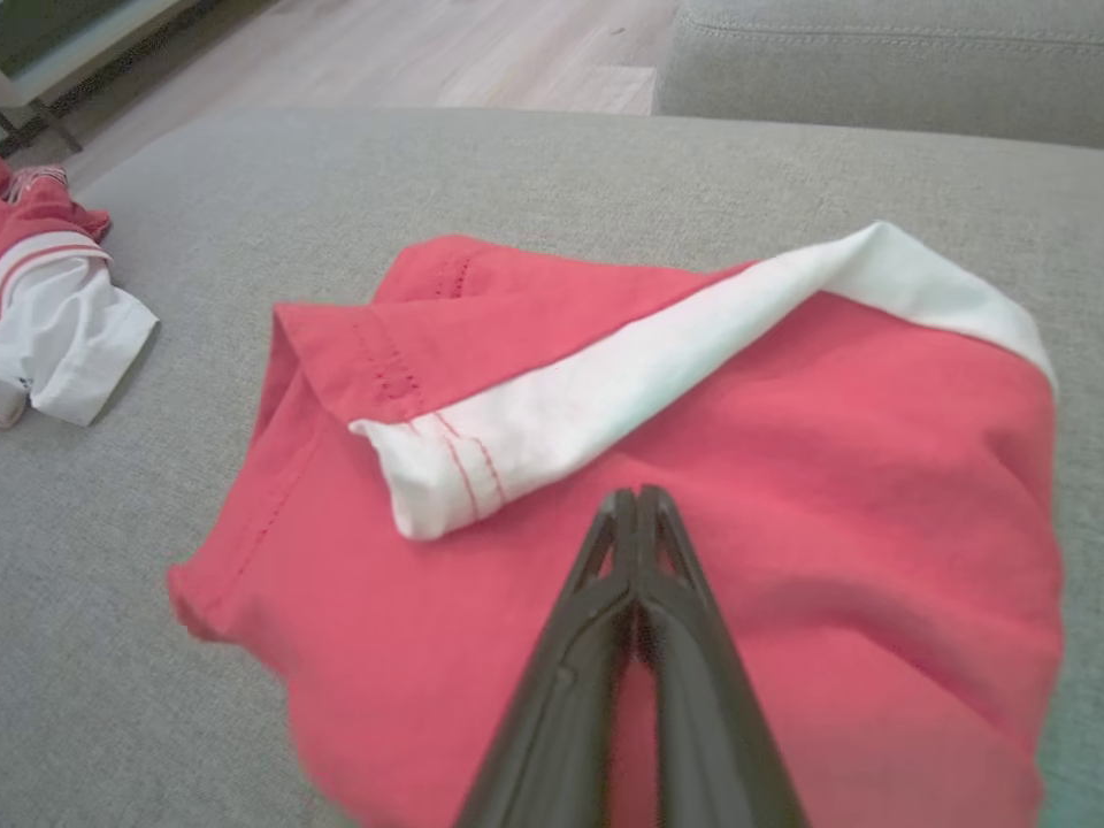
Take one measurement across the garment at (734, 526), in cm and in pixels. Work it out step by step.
True size ≈ 16.7 cm
Opposite edges: (212, 533), (1049, 523)
Apparent size = √((1049 − 212)² + (533 − 523)²) = 837 px
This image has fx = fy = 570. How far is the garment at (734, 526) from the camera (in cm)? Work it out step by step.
Distance from the camera = focal length × true size / apparent size = 570 × 16.7 / 837 = 11.4 cm
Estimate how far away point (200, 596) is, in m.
0.110
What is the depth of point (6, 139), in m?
1.539
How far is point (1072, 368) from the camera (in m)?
0.159
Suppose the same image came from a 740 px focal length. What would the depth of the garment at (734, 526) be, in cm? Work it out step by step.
Distance from the camera = focal length × true size / apparent size = 740 × 16.7 / 837 = 14.8 cm
